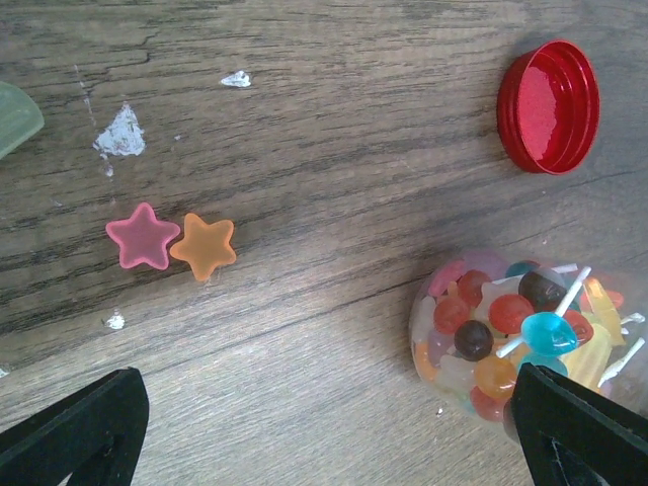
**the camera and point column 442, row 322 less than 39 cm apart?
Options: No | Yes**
Yes

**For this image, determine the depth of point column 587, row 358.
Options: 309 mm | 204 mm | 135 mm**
135 mm

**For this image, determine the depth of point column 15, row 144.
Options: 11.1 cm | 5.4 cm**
11.1 cm

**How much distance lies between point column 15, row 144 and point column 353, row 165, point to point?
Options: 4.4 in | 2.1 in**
4.4 in

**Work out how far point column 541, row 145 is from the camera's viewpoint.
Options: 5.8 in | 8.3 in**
8.3 in

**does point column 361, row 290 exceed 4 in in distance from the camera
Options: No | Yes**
Yes

